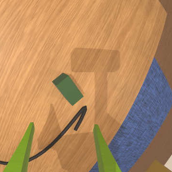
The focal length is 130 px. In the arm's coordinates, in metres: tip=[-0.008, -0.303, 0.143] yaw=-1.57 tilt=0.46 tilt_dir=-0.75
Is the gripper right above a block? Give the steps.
Block: pixel (67, 88)
Going straight down, the gripper lands at: (47, 98)
Offset right in the image ≈ 0.025 m
Offset up in the image ≈ 0.022 m
Image right, in the arm's axes = (cos(yaw), sin(yaw)) = (cos(-1.57), sin(-1.57)) = (0.001, -1.000)
Image up, in the arm's axes = (-sin(yaw), cos(yaw)) = (1.000, 0.001)
Move = offset right × image right + offset up × image up = 0.025 × (0.001, -1.000) + 0.022 × (1.000, 0.001) = (0.022, -0.025) m
Target = tip + move = (-0.008, -0.303) + (0.022, -0.025) = (0.014, -0.328) m
Length of the move = √(0.022² + (-0.025)²) = 0.033 m
Lined up (within 0.02 m)? 0.033 ≥ 0.02, so no
